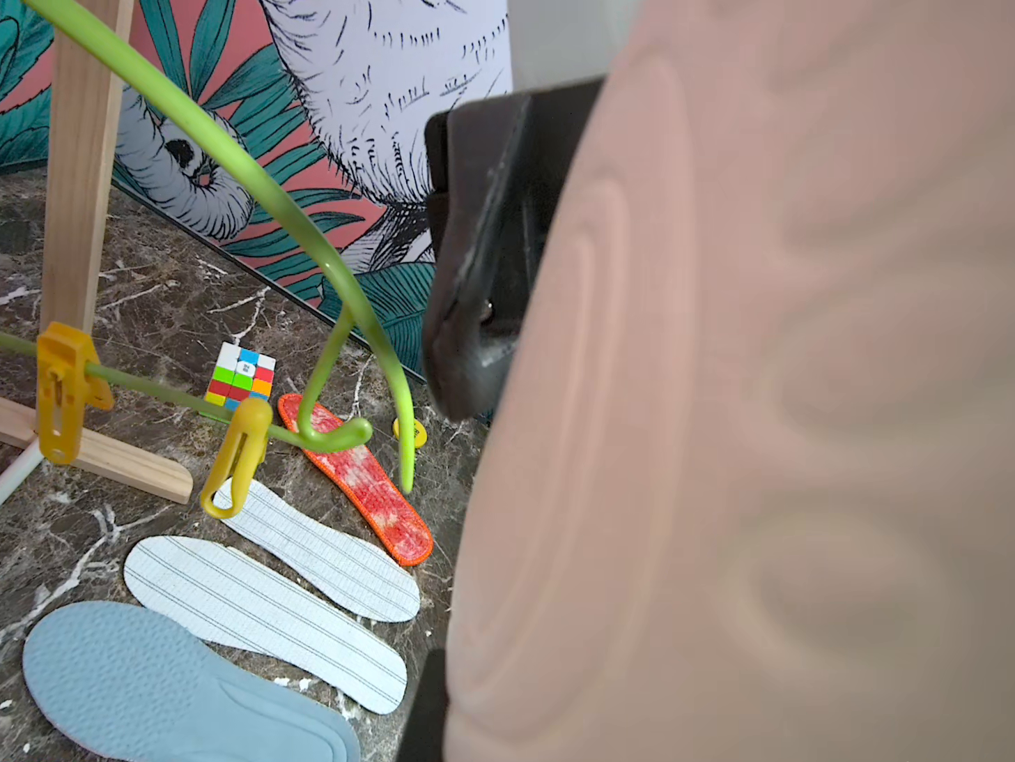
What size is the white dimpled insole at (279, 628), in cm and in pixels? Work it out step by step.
True size ≈ 25.4 cm
Edge pixels: (135, 546), (401, 698)
Size in pixels = √((401 - 135)² + (698 - 546)²) = 306 px
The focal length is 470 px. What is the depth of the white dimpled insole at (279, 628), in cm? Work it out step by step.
Depth = focal length × true size / size in pixels = 470 × 25.4 / 306 = 39.0 cm
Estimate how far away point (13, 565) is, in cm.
33.7
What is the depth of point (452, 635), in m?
0.077
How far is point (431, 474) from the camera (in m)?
0.618
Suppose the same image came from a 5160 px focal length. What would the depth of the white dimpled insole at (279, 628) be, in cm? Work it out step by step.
Depth = focal length × true size / size in pixels = 5160 × 25.4 / 306 = 428.3 cm
